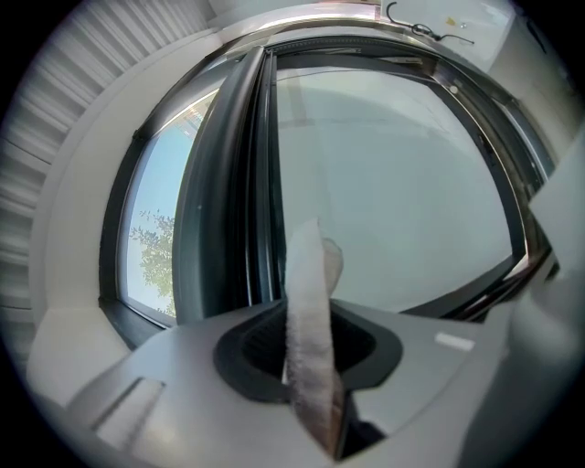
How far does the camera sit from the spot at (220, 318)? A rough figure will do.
approximately 7 cm
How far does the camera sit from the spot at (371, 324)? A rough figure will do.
approximately 6 cm
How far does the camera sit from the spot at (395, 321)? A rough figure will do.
approximately 6 cm
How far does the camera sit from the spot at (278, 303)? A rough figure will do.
approximately 10 cm
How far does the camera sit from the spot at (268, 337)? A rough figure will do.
approximately 7 cm
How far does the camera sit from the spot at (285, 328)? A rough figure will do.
approximately 9 cm
